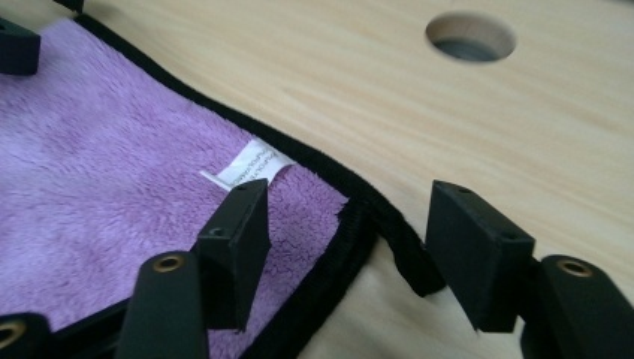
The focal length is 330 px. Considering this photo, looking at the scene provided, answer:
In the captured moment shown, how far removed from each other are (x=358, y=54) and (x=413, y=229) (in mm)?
109

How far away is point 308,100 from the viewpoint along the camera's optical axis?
0.164m

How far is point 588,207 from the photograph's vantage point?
0.415 feet

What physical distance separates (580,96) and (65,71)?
0.257m

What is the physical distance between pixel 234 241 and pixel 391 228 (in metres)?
0.069

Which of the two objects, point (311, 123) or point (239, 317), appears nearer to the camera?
point (239, 317)

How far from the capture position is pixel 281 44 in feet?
0.627

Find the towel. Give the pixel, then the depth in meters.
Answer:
(112, 172), 0.132 meters

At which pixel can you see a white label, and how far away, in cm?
[250,169], 12.8 cm

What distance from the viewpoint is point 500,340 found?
0.102 m

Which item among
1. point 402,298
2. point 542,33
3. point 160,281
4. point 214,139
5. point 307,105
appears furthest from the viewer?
point 542,33

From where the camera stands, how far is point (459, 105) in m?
0.159

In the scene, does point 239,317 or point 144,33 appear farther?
point 144,33

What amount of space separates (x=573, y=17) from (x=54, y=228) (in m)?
0.288

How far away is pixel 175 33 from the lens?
0.201 meters

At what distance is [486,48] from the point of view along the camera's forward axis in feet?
0.631

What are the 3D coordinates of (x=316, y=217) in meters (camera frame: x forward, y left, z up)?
(0.121, 0.000, -0.014)

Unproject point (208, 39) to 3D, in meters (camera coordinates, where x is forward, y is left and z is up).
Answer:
(0.197, 0.066, 0.085)

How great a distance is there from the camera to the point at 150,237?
4.58 inches
